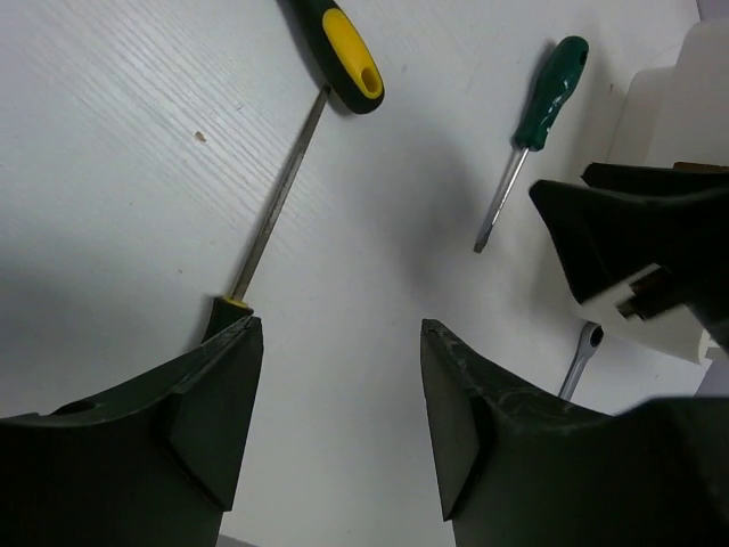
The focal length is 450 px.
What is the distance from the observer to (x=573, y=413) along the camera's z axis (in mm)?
71

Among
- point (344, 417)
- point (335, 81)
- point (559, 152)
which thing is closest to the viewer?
point (335, 81)

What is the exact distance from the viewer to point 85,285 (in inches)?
9.49

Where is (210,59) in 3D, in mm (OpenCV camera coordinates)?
(-82, -122, 248)

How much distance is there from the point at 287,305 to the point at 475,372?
22.5cm

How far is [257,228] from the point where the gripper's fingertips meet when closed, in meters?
0.155

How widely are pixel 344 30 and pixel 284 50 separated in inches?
1.53

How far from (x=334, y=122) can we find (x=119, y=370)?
0.668 ft

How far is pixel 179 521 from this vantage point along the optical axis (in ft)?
0.270

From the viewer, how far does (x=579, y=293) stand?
253 mm

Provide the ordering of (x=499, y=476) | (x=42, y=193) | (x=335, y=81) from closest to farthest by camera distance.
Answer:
(x=499, y=476)
(x=42, y=193)
(x=335, y=81)

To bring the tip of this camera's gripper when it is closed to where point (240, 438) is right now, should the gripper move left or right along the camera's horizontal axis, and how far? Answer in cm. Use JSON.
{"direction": "left", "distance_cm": 2.6}

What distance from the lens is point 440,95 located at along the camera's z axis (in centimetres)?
33.5

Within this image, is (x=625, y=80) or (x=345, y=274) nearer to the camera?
(x=345, y=274)

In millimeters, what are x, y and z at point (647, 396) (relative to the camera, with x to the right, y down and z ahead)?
(428, 173, 649)

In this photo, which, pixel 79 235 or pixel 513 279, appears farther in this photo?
pixel 513 279

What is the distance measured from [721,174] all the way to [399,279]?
0.209 meters

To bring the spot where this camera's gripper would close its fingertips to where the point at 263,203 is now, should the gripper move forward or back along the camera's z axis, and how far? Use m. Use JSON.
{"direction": "forward", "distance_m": 0.134}

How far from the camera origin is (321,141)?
0.966 feet

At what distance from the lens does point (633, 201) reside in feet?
0.712

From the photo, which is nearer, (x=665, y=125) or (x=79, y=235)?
(x=79, y=235)

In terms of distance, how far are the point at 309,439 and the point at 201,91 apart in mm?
252

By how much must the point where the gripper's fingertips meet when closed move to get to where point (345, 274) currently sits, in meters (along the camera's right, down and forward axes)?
(-0.002, -0.019, 0.178)

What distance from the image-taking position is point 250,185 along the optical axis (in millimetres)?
276

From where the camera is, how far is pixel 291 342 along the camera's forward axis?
0.315 meters

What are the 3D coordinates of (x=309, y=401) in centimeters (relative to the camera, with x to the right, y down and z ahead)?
(-3.5, 9.3, 33.5)

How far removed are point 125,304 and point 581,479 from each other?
0.847 feet
